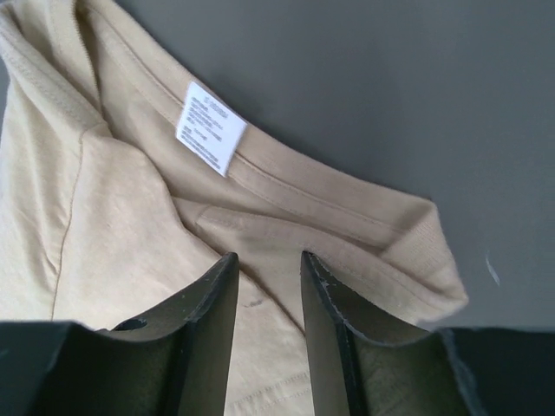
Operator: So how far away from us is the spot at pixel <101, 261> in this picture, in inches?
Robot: 7.4
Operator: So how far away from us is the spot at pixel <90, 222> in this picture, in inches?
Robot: 7.0
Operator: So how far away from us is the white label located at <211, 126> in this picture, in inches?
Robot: 5.4
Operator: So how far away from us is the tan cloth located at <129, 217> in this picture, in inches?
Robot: 6.8
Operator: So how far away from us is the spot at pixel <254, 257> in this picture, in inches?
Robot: 6.2
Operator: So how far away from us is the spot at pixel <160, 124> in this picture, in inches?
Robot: 6.1
